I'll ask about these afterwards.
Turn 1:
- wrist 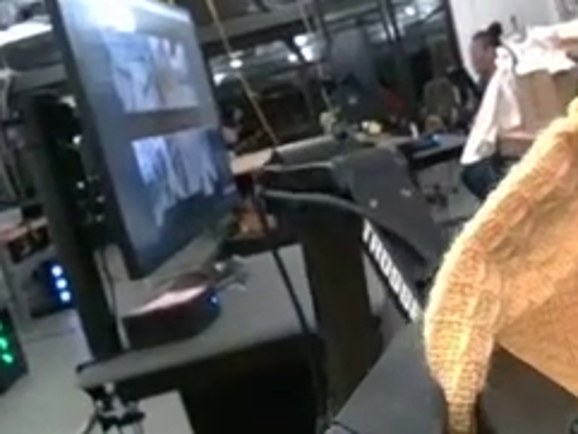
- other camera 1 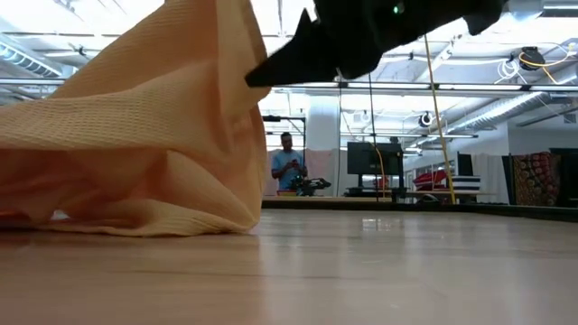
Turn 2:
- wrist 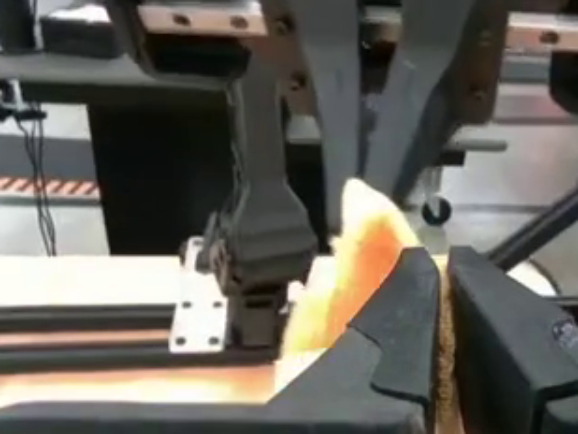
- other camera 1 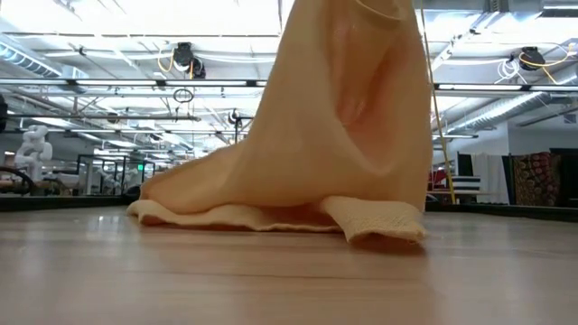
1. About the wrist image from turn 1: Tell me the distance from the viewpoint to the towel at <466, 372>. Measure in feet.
About 0.3 ft.
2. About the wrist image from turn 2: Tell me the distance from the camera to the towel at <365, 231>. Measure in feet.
About 0.4 ft.
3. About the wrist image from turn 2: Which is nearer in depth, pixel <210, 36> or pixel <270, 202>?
Pixel <210, 36>.
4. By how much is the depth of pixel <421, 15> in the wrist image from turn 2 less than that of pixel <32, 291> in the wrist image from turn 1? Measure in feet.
19.1 ft.
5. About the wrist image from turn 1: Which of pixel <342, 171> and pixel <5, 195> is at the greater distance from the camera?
Pixel <5, 195>.
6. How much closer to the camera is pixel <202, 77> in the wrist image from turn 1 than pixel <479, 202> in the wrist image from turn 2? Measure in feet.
3.3 ft.
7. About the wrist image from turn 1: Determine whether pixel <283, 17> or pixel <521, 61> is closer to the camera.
Pixel <521, 61>.
